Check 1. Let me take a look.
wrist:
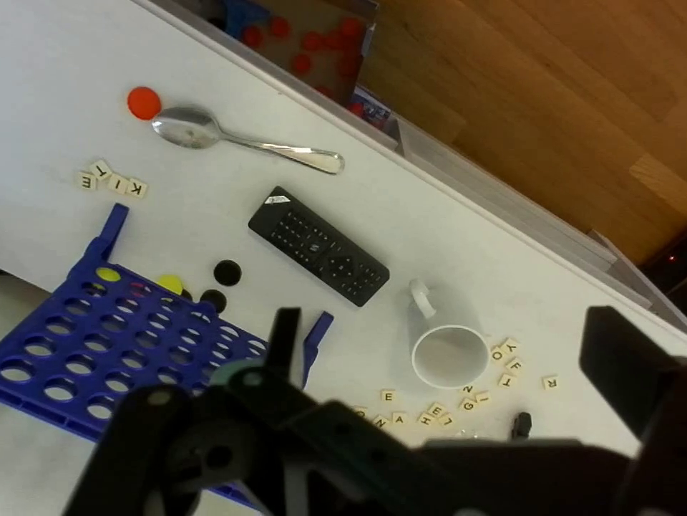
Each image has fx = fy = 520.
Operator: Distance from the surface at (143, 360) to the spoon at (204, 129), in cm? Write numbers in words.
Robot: Twenty-three centimetres.
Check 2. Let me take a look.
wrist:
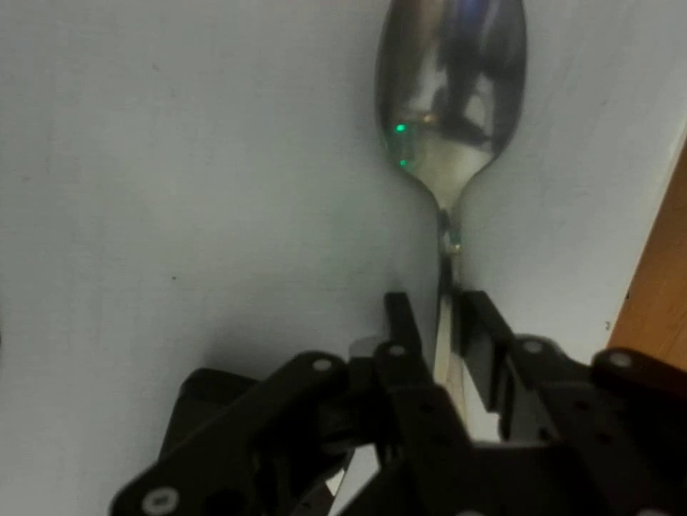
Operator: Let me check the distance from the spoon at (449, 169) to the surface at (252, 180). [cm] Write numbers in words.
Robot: Six centimetres.
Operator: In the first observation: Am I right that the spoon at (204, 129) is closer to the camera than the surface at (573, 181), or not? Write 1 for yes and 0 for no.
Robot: 1
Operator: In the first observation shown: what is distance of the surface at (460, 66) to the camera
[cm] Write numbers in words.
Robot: One hundred eleven centimetres.
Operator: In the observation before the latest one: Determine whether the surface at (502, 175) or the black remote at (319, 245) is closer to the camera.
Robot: The black remote at (319, 245).
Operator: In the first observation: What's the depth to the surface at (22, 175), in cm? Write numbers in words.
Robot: Fifty-eight centimetres.
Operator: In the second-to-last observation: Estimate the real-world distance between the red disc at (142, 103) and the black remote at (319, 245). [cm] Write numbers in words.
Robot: Twenty-three centimetres.
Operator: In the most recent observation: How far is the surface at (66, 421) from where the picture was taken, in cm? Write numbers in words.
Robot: Eighteen centimetres.
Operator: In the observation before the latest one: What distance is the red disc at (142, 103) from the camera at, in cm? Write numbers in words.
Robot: Fifty-four centimetres.
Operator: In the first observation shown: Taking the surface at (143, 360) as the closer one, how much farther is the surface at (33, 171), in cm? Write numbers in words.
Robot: Eight centimetres.
